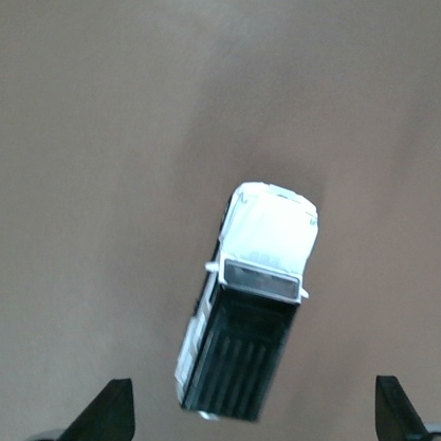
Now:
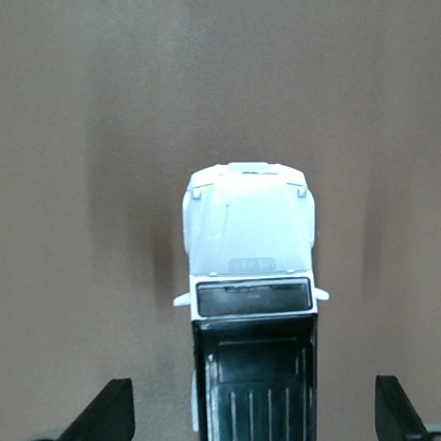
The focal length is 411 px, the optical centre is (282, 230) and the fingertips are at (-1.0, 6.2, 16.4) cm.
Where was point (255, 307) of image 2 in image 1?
[260, 286]
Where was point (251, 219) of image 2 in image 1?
[274, 228]
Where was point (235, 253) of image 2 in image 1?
[256, 247]
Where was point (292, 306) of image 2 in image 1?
[284, 293]
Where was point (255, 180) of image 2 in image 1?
[284, 203]
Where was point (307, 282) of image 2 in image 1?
[297, 282]
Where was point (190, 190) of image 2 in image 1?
[240, 194]
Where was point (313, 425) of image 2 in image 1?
[272, 380]
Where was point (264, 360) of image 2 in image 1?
[255, 323]
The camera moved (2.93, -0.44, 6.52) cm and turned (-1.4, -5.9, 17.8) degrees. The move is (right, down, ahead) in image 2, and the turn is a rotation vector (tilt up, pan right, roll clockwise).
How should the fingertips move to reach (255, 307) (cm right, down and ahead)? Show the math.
In image 1: (260, 286)
Lens distortion: small
Without the rotation = (260, 286) rotated by (1.4, 5.9, -17.8) degrees = (318, 274)
Shift in x = 318 - 255 = 63 px
Pixels from centre = 318 - 282 = 36 px
Depth = (focal length * move right - pixels from centre * move ahead) / shift = (411 * 2.93 - 36 * 6.52) / 63 = (1204.23 - 234.72) / 63 = 969.51 / 63 = 15.4 cm
Right of the camera = (x - centre x) * depth / focal length = (255 - 282) * 15.4 / 411 = -1.0 cm
Down from the camera = (y - centre y) * depth / focal length = (307 - 230) * 15.4 / 411 = 2.9 cm
From the fingertips = (right, down, depth) - fingertips = (-1.0, 2.9, 15.4) - (-1.0, 6.2, 16.4) = (0.0, -3.3, -1.0) cm
Between the fingers? no
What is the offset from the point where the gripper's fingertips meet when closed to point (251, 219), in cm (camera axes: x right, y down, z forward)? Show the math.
In image 1: (274, 228)
Lens distortion: small
Without the rotation = (274, 228) rotated by (1.4, 5.9, -17.8) degrees = (314, 214)
Shift in x = 314 - 251 = 63 px
Pixels from centre = 314 - 282 = 32 px
Depth = (focal length * move right - pixels from centre * move ahead) / shift = (411 * 2.93 - 32 * 6.52) / 63 = (1204.23 - 208.64) / 63 = 995.59 / 63 = 15.8 cm
Right of the camera = (x - centre x) * depth / focal length = (251 - 282) * 15.8 / 411 = -1.2 cm
Down from the camera = (y - centre y) * depth / focal length = (219 - 230) * 15.8 / 411 = -0.4 cm
From the fingertips = (right, down, depth) - fingertips = (-1.2, -0.4, 15.8) - (-1.0, 6.2, 16.4) = (-0.2, -6.6, -0.6) cm
Between the fingers? no
